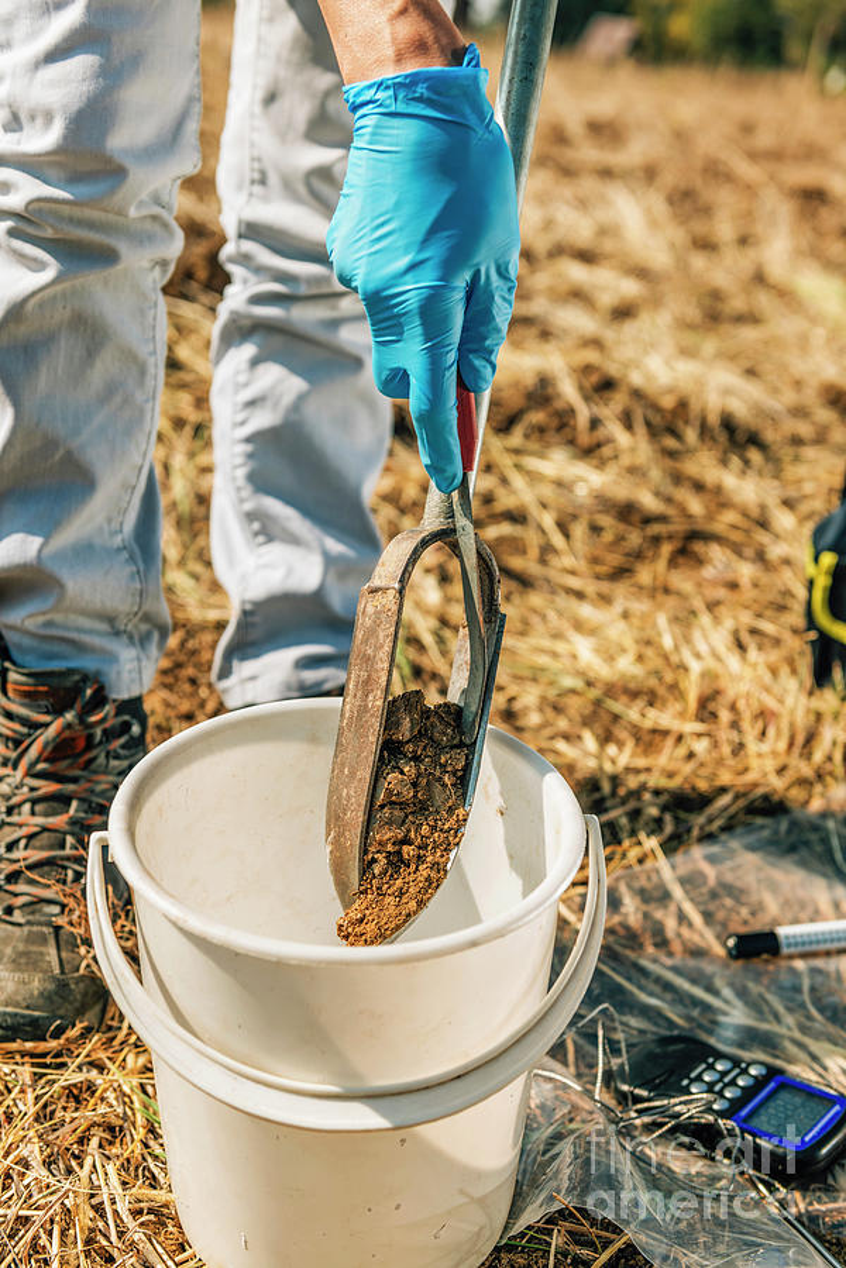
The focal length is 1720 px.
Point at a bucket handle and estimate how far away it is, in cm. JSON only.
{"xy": [341, 1106], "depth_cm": 83.0}
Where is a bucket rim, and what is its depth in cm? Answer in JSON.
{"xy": [316, 950], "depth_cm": 78.9}
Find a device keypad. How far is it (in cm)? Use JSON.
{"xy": [724, 1079], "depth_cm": 104.7}
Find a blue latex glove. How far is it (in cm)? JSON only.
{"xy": [432, 243], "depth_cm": 88.1}
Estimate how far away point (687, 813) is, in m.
1.353
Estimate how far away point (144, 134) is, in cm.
100.9
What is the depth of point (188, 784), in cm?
96.3
